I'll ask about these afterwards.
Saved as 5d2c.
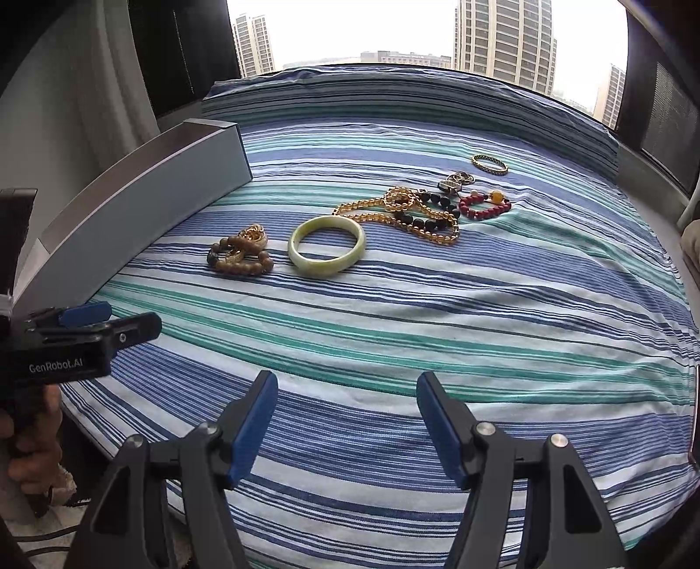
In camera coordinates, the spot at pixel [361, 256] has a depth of 25 cm.
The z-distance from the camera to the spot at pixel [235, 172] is 34 cm.
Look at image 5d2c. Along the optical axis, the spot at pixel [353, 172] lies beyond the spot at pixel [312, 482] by 21 cm.
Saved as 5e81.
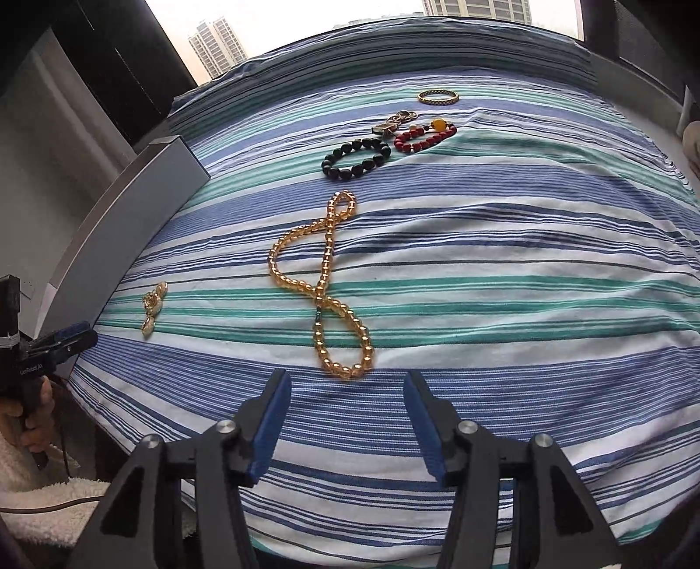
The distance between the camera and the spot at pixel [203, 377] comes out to 19 cm.
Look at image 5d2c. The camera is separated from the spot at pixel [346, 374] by 19 cm.
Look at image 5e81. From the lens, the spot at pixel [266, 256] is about 23 cm away.
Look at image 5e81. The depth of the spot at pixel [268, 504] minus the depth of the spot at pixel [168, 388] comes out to -7 cm.
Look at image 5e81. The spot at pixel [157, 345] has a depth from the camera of 22 cm.
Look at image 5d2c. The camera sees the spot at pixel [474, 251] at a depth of 25 cm.
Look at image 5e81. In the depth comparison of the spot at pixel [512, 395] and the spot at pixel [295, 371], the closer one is the spot at pixel [512, 395].
